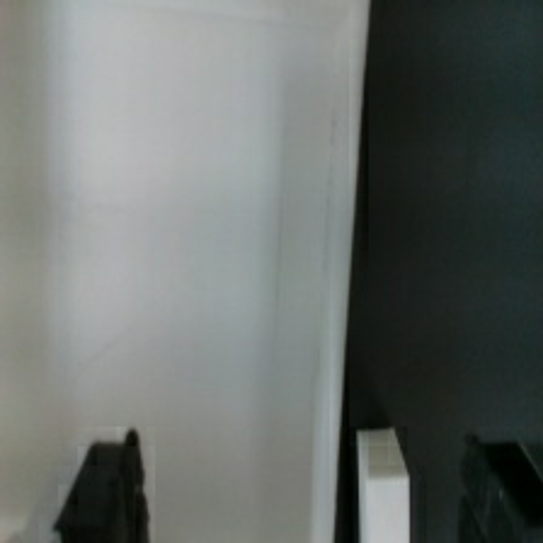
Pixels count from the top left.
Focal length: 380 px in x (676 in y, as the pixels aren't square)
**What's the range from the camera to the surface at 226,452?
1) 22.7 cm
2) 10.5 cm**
1

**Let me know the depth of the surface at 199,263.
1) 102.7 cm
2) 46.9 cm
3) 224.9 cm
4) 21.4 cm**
4

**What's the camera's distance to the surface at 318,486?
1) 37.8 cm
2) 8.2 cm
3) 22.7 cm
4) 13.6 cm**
3

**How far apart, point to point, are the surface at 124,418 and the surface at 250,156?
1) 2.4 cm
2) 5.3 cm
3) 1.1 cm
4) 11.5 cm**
4

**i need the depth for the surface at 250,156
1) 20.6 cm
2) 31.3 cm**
1

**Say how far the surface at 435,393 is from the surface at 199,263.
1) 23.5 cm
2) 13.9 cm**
2

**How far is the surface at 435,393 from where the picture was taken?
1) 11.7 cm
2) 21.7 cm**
2

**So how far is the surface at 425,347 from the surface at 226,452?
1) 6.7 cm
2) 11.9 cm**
2

